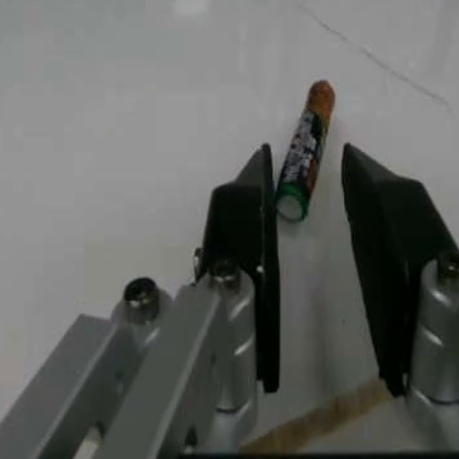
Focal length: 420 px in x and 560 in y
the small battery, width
~10 mm

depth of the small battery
~129 mm

